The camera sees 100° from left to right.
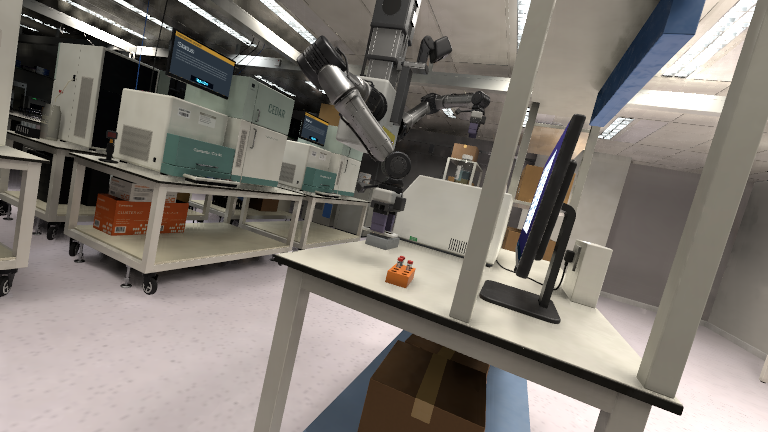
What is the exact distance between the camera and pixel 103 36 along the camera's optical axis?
195.38 inches

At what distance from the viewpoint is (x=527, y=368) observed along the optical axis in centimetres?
59.4

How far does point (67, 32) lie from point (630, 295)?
1191.6 centimetres

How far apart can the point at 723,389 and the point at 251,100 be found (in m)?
5.045

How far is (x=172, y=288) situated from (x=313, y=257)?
2205 millimetres

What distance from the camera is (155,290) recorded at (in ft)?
7.415

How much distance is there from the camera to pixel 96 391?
4.487 ft

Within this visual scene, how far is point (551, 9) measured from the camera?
0.565 metres

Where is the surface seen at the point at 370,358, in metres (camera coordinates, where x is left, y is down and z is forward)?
(0.089, 0.936, 2.124)

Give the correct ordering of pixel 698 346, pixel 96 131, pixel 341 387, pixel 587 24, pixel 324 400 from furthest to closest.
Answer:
pixel 698 346, pixel 96 131, pixel 341 387, pixel 324 400, pixel 587 24

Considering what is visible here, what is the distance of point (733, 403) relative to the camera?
2751 mm

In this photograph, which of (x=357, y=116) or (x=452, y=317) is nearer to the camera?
(x=452, y=317)

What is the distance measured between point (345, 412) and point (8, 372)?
1.487 metres

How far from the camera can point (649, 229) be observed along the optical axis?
601.0 centimetres

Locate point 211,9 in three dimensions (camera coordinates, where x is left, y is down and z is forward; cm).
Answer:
(193.8, -232.0, 363.4)

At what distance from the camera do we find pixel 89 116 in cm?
294.5

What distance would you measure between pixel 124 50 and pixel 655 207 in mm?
9638

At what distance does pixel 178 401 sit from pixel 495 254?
58.95 inches

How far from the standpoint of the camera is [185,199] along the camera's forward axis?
4097 millimetres

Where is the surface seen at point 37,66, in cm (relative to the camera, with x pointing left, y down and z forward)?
(792.9, -342.1, 740.1)

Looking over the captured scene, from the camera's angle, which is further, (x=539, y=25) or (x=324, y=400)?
(x=324, y=400)

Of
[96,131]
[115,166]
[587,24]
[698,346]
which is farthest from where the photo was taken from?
[698,346]

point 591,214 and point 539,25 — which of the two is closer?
point 539,25
